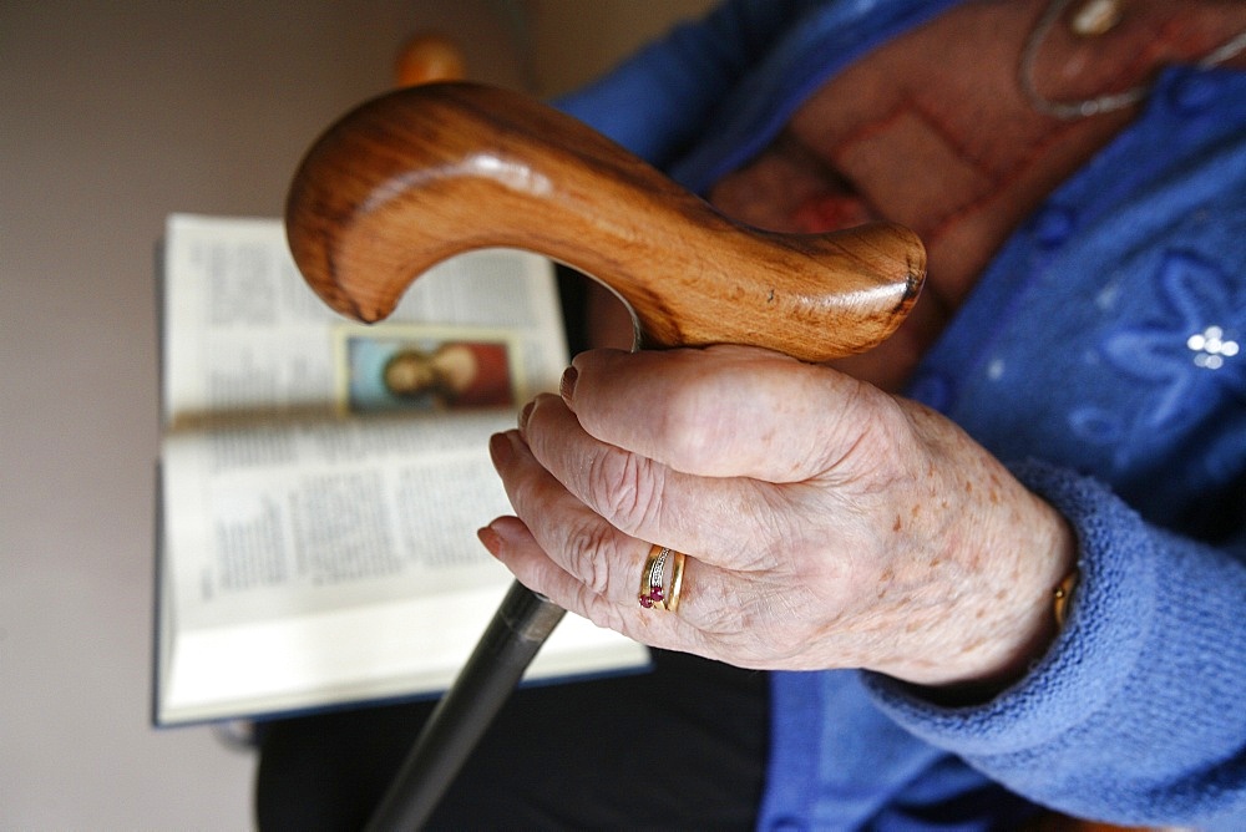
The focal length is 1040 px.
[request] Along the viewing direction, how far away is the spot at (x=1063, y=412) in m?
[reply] 0.457 metres
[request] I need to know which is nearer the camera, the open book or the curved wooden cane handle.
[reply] The curved wooden cane handle
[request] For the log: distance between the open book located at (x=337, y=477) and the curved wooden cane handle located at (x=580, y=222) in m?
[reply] 0.341 metres
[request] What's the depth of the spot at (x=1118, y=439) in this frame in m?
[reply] 0.451 metres
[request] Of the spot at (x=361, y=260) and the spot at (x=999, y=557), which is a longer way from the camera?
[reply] The spot at (x=999, y=557)
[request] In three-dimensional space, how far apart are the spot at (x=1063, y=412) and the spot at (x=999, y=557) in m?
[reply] 0.138 metres
